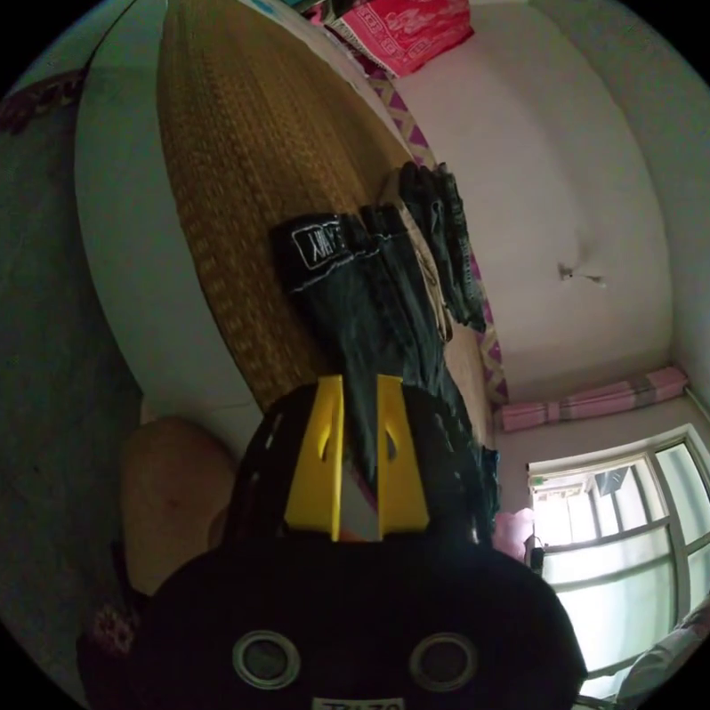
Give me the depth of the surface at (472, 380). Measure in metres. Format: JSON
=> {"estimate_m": 1.14}
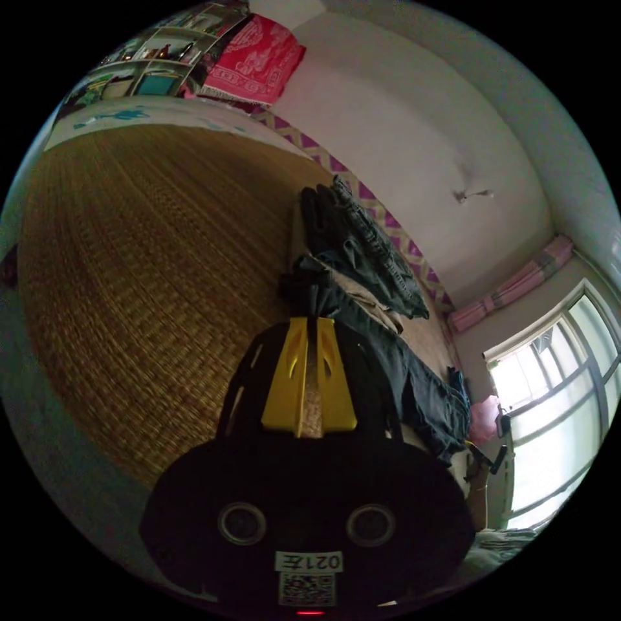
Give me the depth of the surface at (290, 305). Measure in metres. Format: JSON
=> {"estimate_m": 0.26}
